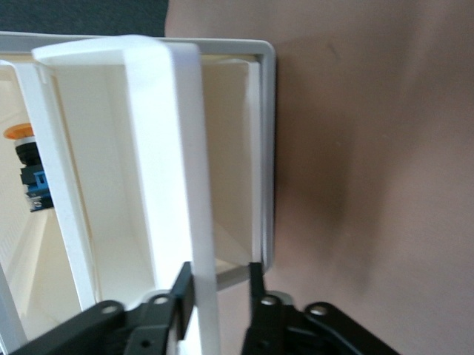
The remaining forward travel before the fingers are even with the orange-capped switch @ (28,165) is 10.5 cm.
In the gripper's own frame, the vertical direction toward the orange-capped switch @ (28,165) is up.
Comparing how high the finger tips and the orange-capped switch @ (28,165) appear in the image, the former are lower.
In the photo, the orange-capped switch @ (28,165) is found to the left of the gripper.
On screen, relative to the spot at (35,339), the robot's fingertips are higher.
